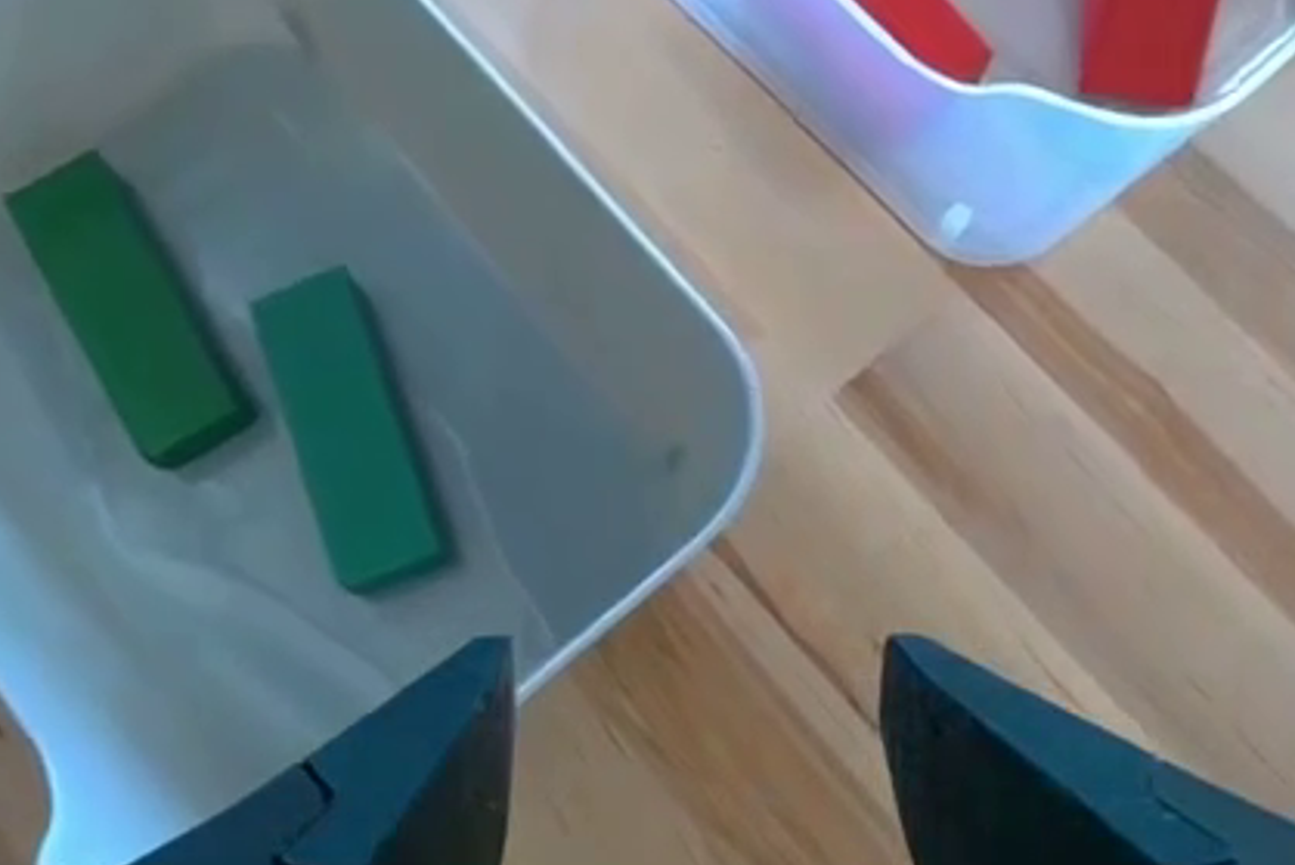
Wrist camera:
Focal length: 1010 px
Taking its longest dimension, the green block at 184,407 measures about 7.9 cm.
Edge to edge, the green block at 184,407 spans 2.7 cm.
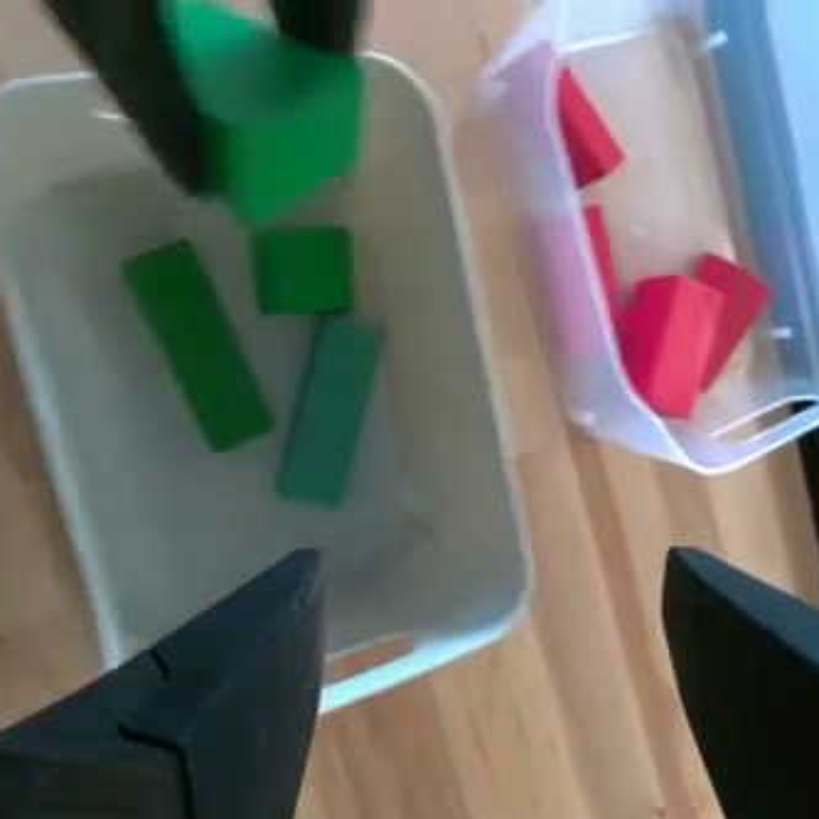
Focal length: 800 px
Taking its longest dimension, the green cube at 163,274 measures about 7.6 cm.
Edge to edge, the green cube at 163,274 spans 2.6 cm.
